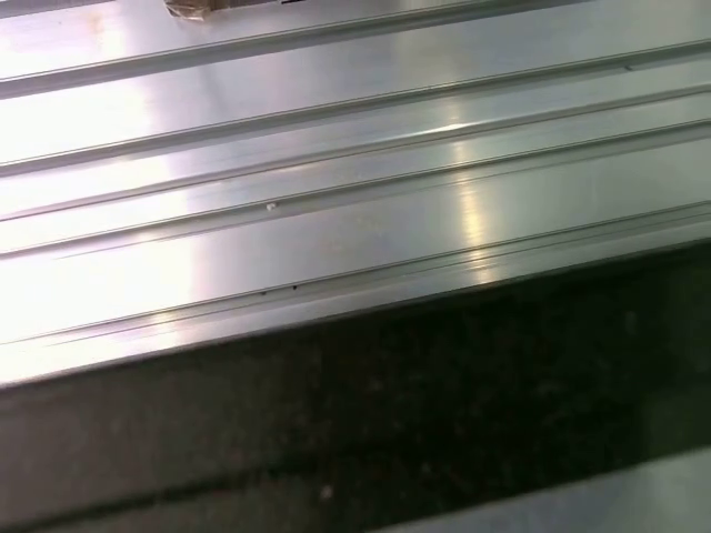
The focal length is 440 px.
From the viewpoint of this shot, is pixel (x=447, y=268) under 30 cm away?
yes
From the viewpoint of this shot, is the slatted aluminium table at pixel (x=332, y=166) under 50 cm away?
yes
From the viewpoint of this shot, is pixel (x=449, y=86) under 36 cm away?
yes
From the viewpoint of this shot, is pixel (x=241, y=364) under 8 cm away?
no
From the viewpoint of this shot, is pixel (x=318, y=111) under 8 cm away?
no
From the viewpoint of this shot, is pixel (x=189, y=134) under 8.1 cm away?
no
